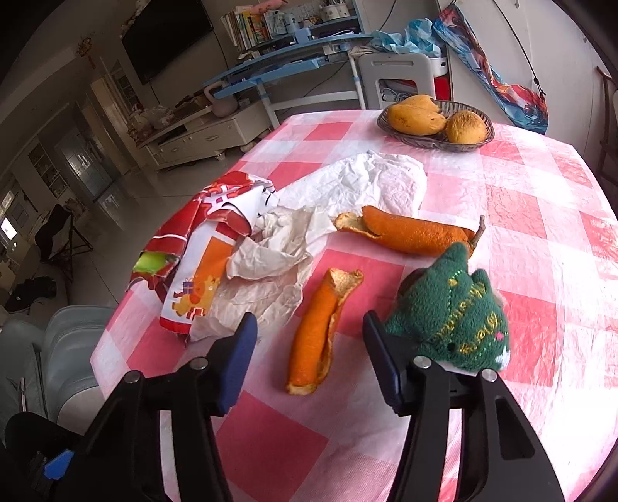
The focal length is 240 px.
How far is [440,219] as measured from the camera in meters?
0.149

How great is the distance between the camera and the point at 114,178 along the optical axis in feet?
10.094

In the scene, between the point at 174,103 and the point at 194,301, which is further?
the point at 174,103

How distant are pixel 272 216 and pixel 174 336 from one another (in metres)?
0.113

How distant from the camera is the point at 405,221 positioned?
134mm

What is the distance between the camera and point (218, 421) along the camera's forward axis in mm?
104

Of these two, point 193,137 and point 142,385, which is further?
point 193,137

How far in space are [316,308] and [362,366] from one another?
0.038 m

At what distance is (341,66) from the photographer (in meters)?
0.957

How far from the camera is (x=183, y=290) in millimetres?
113

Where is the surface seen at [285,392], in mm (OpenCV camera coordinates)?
(-12, 69, 109)

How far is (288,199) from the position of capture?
19.5 centimetres

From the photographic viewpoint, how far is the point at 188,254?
0.354 feet

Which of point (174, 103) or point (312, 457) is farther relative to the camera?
point (174, 103)

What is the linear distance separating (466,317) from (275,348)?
0.100 m

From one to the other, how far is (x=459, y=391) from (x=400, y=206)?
0.130 meters

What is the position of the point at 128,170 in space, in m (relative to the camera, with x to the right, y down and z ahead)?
(-3.115, -1.534, 2.996)

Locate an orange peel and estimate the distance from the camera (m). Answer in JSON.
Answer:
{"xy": [317, 332], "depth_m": 0.109}
